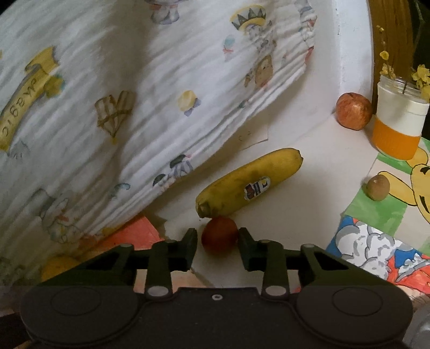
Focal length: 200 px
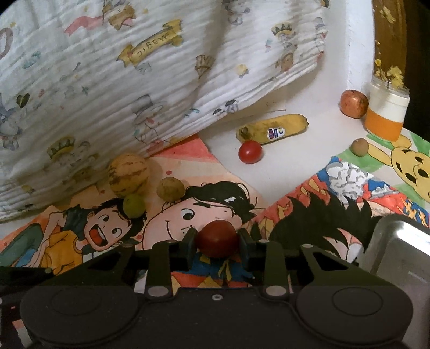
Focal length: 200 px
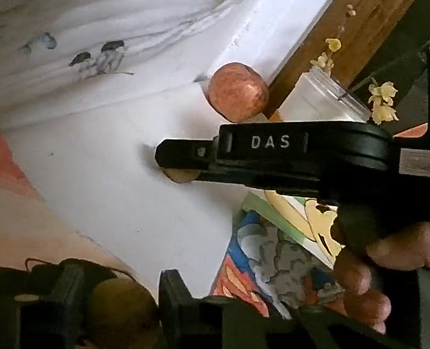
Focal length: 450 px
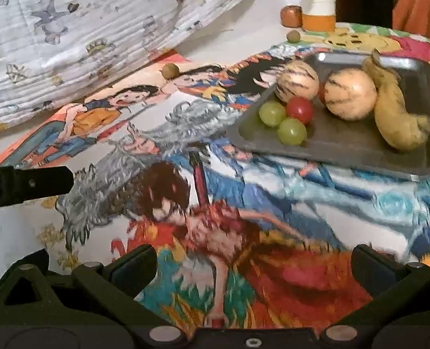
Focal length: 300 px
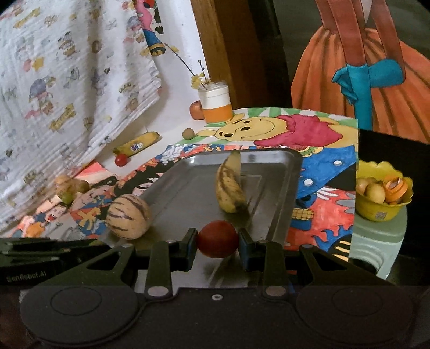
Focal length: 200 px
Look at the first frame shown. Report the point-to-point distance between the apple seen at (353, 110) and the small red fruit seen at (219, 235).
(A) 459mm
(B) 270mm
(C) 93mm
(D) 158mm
(B)
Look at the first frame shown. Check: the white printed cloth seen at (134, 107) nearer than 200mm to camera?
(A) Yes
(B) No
(A)
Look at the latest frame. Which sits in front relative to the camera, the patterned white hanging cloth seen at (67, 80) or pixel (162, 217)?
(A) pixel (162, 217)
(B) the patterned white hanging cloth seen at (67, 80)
(A)
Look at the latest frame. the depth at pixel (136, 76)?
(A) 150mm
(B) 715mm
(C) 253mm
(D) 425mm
(D)
